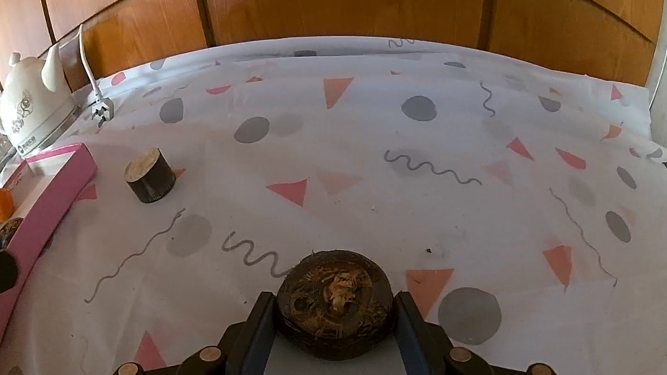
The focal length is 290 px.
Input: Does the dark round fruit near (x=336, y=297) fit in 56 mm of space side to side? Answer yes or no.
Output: yes
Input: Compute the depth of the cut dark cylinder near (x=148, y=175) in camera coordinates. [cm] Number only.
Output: 16.1
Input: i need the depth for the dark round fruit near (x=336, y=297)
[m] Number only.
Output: 0.099
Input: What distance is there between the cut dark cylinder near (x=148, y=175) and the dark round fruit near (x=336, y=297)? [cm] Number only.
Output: 14.9
